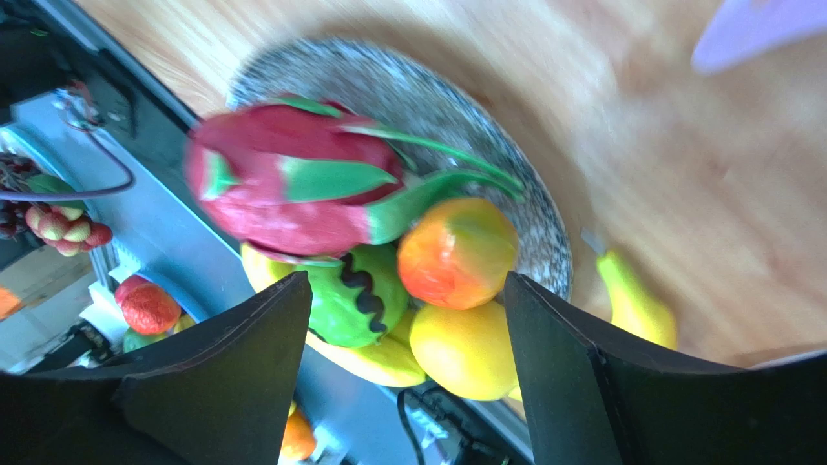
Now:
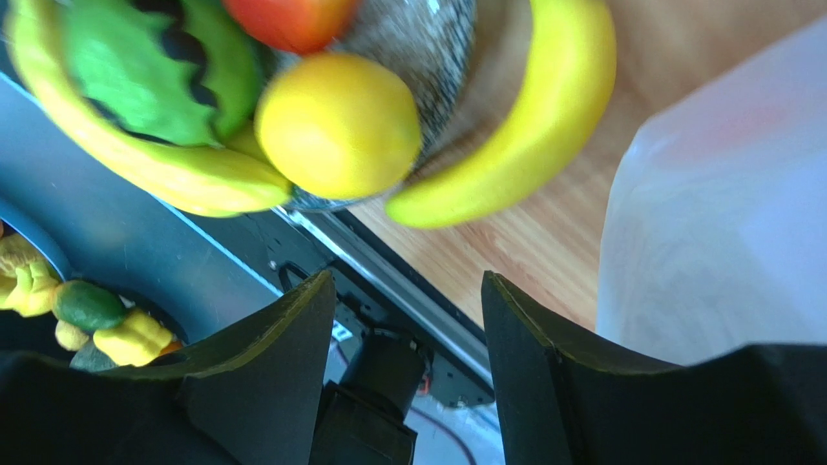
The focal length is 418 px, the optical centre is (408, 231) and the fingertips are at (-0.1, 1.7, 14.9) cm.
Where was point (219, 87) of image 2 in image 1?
[386, 320]
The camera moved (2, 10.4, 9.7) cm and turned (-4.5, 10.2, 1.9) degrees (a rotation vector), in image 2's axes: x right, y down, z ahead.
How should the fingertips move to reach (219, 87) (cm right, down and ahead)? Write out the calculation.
Match in image 1: (386, 320)
Lens distortion: small
With the camera's turn undone = (386, 320) rotated by (4.5, -10.2, -1.9) degrees = (313, 290)
Disparity in y = 290 - 87 = 203 px
Pixels from centre = 290 - 231 = 59 px
Depth = (focal length * move down - pixels from centre * move ahead) / disparity = (418 * 10.4 - 59 * 9.7) / 203 = (4347.2 - 572.3) / 203 = 3774.9 / 203 = 18.6 cm
Right of the camera = (x - centre x) * depth / focal length = (219 - 408) * 18.6 / 418 = -8.4 cm
Down from the camera = (y - centre y) * depth / focal length = (87 - 231) * 18.6 / 418 = -6.4 cm
From the fingertips = (right, down, depth) - fingertips = (-8.4, -6.4, 18.6) - (-0.1, 1.7, 14.9) = (-8.3, -8.1, 3.7) cm
Between the fingers? no
